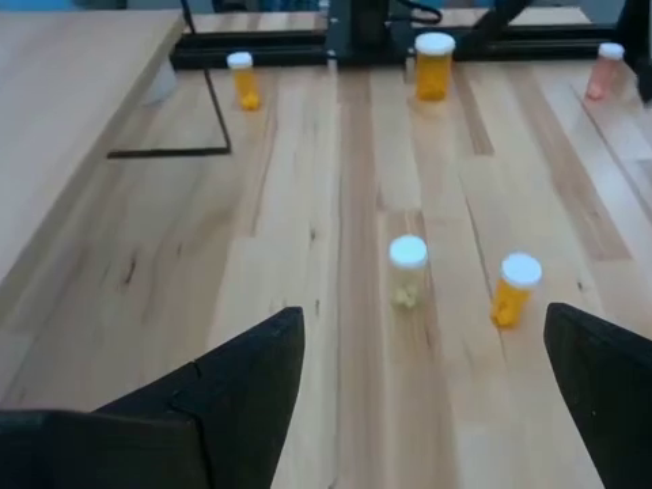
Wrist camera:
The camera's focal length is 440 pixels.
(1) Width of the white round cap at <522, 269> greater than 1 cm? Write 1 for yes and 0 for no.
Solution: 1
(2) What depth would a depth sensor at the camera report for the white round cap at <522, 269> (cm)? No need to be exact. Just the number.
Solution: 30
